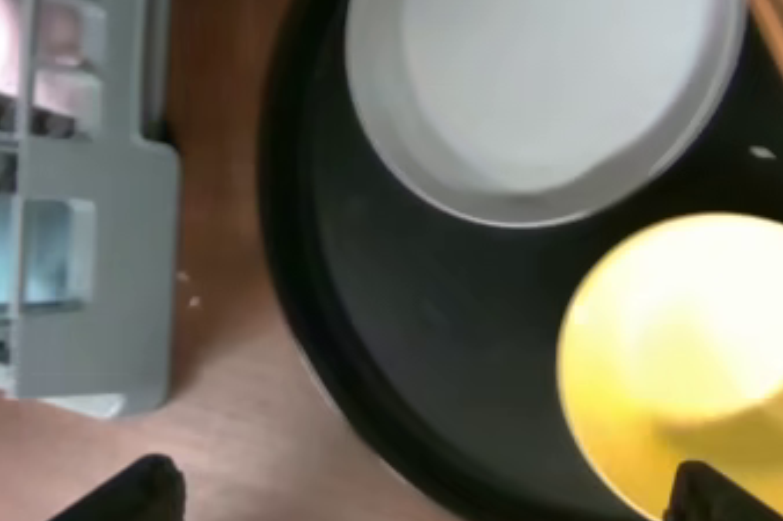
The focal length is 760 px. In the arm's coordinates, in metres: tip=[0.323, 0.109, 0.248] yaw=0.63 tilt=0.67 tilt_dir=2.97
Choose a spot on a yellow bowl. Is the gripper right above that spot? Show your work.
Yellow bowl: at (742, 369)
Spot straight below the gripper: (709, 325)
Gap right in the image ~ 0.012 m
Gap up in the image ~ -0.017 m
Image right, in the arm's axes = (cos(yaw), sin(yaw)) = (cos(0.63), sin(0.63)) = (0.808, 0.589)
Image up, in the arm's axes = (-sin(yaw), cos(yaw)) = (-0.589, 0.808)
Move = gap right * image right + gap up * image up = 0.012 * (0.808, 0.589) + (-0.017) * (-0.589, 0.808) = (0.020, -0.007) m
Goal = tip + move = (0.323, 0.109) + (0.020, -0.007) = (0.343, 0.102) m
Length of the move = sqrt(0.020**2 + (-0.007)**2) = 0.021 m
Lined up (within 0.02 m)? 0.021 >= 0.02, so no
